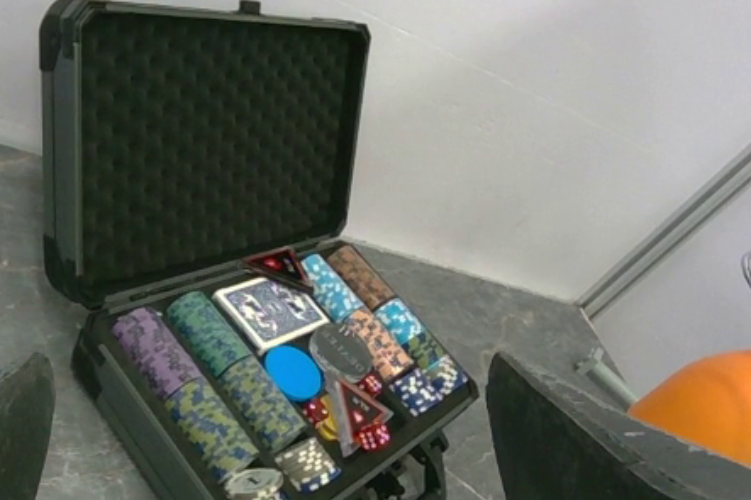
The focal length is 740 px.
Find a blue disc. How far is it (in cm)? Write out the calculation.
Location: (290, 365)
Opposite edges: (271, 349), (316, 394)
Apparent size = √((316 - 271)² + (394 - 349)²) = 64 px
Actual size ≈ 5.1 cm
Depth = focal length × actual size / apparent size = 740 × 5.1 / 64 = 59.0 cm
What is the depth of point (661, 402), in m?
0.531
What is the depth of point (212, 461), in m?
0.488
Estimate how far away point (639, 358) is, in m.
1.007
